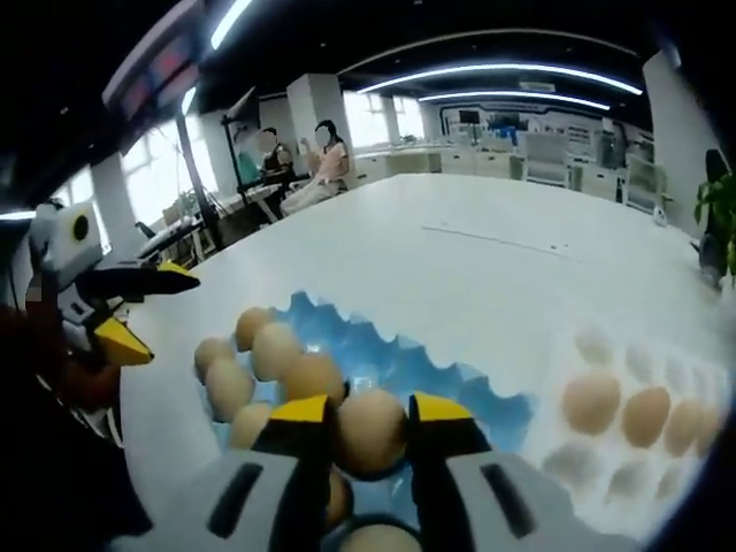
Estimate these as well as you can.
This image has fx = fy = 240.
**Question:** Depth to the surface at column 392, row 316, please. Measure in inches.
**Answer:** around 9.6 in

**Question:** Check which of the blue egg tray @ column 431, row 374 and the surface at column 492, row 267 is farther from the camera.
**Answer:** the surface at column 492, row 267

**Question:** Distance of the surface at column 511, row 216 from the lens? Measure in inches.
**Answer:** around 16.6 in

**Question:** Between the surface at column 565, row 293 and the brown egg @ column 370, row 435, which is nearer the lens?
**Answer:** the brown egg @ column 370, row 435

**Question:** What's the distance from my viewpoint to the surface at column 497, row 421? Measure in inches.
**Answer:** around 4.4 in

**Question:** Camera distance of the surface at column 453, row 301? Measure in inches.
**Answer:** around 9.6 in

**Question:** depth of the surface at column 290, row 200
Measure in inches.
**Answer:** around 79.3 in

